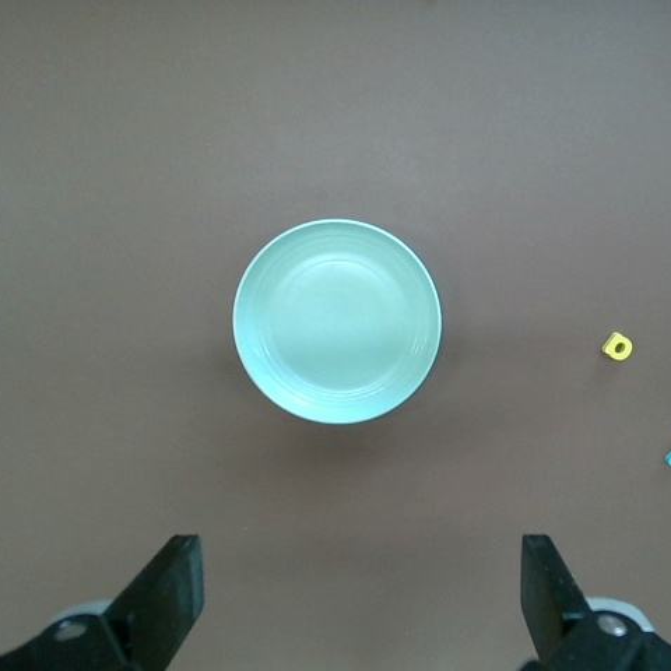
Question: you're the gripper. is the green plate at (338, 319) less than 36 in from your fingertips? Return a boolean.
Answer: true

